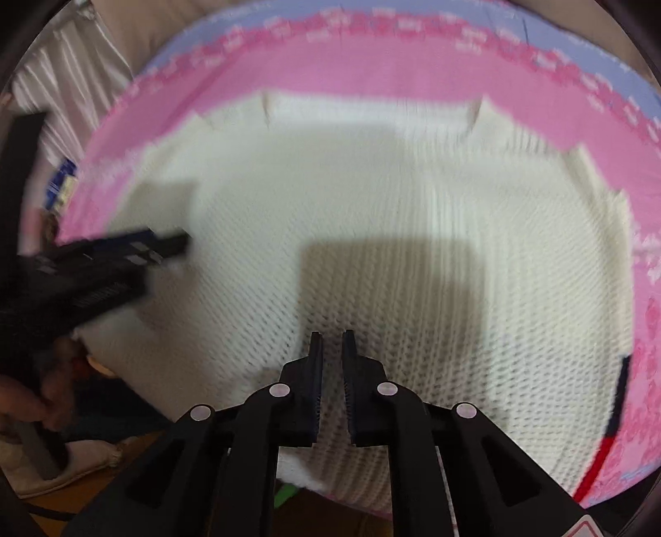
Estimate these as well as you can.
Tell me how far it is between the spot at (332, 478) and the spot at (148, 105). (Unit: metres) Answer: That's roughly 0.57 metres.
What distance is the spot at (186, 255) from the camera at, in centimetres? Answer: That's 16 centimetres.
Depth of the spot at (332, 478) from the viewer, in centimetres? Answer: About 10 centimetres from the camera.
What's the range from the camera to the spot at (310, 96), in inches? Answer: 8 inches or so.
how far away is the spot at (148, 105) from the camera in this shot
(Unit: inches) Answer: I'd estimate 12 inches.
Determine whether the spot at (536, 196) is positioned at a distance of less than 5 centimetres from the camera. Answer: Nope
